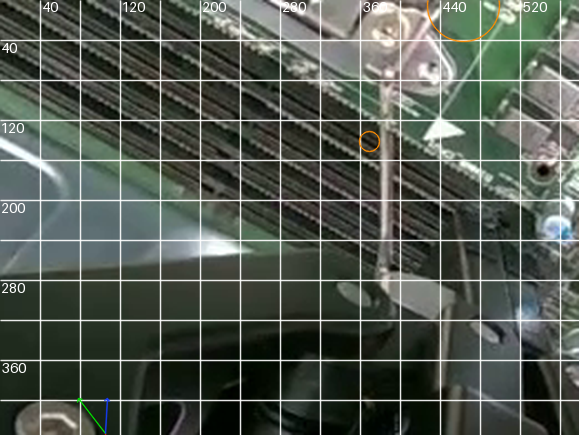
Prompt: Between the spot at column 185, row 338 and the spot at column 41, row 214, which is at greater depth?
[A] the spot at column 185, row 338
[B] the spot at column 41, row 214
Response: B

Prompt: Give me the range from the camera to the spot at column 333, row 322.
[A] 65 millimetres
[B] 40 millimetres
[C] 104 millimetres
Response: C

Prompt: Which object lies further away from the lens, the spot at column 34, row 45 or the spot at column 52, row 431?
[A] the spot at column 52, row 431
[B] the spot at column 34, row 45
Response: B

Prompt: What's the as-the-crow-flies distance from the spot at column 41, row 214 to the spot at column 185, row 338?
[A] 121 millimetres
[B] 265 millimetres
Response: A

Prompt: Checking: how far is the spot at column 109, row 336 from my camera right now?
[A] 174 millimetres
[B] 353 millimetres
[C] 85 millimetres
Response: C

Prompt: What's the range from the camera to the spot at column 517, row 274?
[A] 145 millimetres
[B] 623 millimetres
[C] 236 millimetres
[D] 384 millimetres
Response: A

